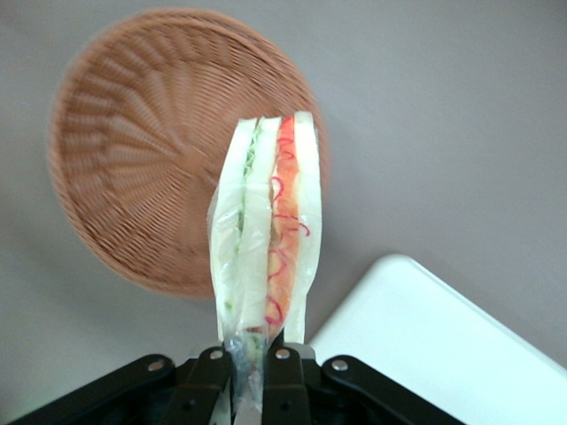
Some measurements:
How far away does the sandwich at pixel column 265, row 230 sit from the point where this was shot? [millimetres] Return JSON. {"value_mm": 135}
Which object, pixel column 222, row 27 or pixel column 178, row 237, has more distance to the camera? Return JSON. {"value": "pixel column 178, row 237"}
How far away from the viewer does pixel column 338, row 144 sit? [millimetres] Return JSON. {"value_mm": 390}
